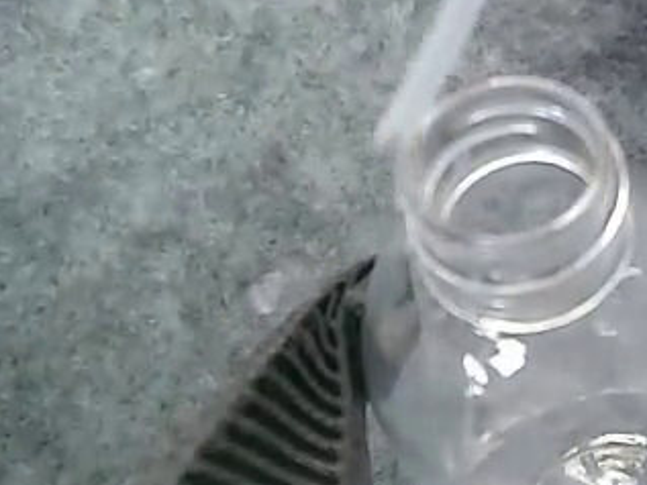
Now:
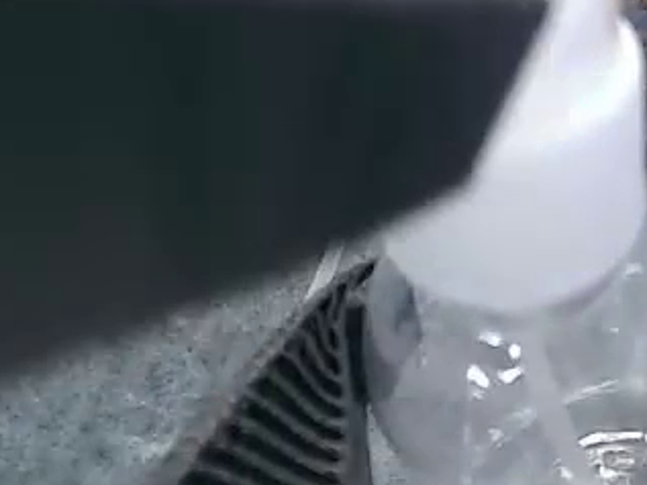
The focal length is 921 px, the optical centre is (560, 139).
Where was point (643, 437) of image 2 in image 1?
moved
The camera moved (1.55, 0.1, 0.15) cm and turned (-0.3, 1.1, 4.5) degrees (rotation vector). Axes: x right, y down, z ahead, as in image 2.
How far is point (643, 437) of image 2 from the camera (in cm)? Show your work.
In image 1: it moved, so can't triangulate
Depth by eye ≈ 10.9 cm
